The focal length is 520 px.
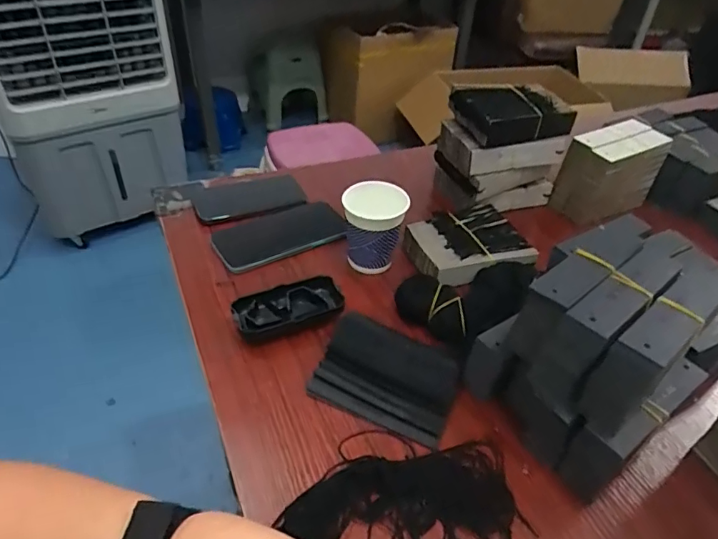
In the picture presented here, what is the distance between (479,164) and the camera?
0.647 m

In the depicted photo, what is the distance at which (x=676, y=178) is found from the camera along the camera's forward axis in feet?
2.331

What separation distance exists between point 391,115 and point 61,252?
1520 mm

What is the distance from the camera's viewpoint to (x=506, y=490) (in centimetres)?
40.5

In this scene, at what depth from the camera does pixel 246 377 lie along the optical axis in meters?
0.485

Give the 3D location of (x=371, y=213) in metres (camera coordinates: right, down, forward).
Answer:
(0.014, -0.060, 0.550)

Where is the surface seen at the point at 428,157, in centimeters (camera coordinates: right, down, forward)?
(11.2, -18.1, 83.4)

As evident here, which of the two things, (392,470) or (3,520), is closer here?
(3,520)

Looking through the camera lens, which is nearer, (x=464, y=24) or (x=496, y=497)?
(x=496, y=497)

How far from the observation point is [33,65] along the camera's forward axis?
138.2 centimetres

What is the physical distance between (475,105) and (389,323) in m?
0.300

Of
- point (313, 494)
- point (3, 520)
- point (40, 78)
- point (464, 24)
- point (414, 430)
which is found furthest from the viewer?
point (464, 24)

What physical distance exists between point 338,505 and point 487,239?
13.88 inches

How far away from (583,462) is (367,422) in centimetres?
17.9

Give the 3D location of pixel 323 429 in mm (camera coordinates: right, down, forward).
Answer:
(-30, 137, 442)

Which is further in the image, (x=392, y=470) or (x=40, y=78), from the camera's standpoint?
(x=40, y=78)

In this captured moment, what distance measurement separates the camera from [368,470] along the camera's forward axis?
414 mm

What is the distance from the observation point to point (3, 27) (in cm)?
131.5

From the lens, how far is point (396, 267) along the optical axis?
24.03 inches

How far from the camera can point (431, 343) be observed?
52.4cm

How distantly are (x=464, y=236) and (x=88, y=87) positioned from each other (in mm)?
1329

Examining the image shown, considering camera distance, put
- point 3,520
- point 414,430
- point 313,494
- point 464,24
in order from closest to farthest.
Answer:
point 3,520
point 313,494
point 414,430
point 464,24

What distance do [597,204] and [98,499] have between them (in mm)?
647
